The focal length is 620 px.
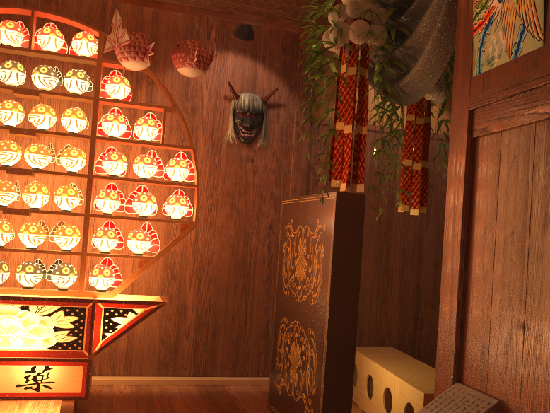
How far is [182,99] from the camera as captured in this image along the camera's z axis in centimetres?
437

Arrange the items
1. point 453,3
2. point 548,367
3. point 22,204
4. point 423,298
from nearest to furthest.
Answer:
point 548,367, point 453,3, point 22,204, point 423,298

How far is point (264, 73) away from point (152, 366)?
2.18 meters

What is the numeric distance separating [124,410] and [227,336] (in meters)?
1.01

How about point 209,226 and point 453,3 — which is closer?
point 453,3

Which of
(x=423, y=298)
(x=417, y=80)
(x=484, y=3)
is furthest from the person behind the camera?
(x=423, y=298)

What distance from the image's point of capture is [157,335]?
14.0 feet

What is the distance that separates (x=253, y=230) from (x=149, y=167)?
104cm

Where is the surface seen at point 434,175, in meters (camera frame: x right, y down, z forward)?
(1.24, -0.24, 4.79)

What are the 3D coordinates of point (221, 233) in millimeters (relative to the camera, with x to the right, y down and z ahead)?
(-371, 191, 4394)

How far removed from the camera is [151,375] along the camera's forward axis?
4246 millimetres

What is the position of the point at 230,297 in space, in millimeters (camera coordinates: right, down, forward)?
(-308, 637, 4392)

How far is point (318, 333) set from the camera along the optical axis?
2.92 meters

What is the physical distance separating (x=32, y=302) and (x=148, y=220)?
749 mm

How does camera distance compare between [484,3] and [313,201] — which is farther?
[313,201]

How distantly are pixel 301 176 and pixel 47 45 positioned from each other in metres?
1.86

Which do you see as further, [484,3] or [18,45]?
[18,45]

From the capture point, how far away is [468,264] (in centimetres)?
212

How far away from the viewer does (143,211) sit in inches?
144

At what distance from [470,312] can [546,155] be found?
0.61 metres

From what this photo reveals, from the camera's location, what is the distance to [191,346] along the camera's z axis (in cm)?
432

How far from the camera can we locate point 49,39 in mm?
3572

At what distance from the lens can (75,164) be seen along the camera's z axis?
3587 mm
